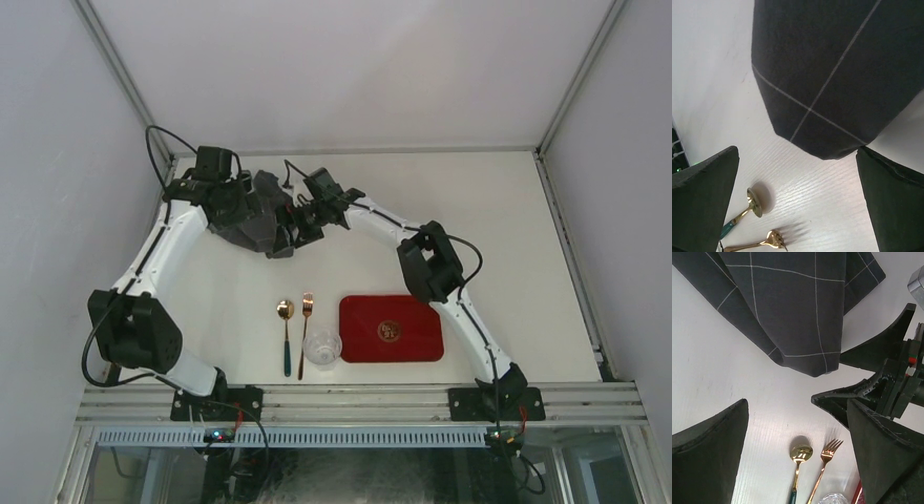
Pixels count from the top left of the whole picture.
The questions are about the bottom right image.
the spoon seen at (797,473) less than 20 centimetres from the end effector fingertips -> no
